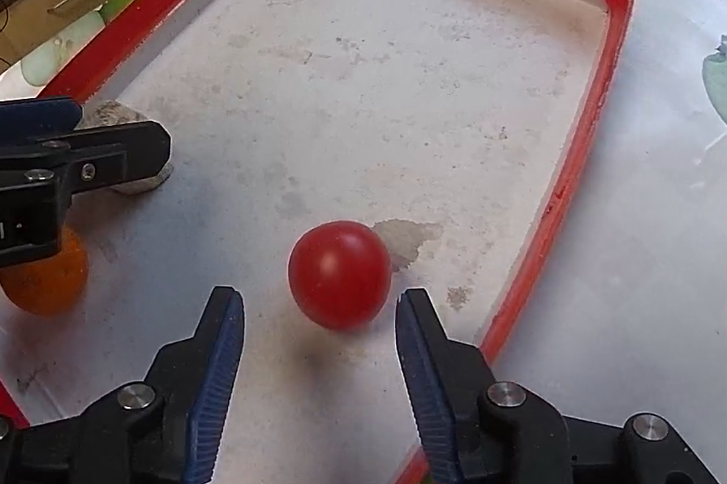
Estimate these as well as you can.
(1) Does the red tomato measure wider than 0.57 inches across? Write 1 for yes and 0 for no.
Solution: 1
(2) Could you estimate how far the red-rimmed tray is from the camera? Round it. Don't use digits.
Solution: seven inches
(3) What depth would a depth sensor at the camera report for the red tomato? Round it. Don't use digits.
Solution: five inches
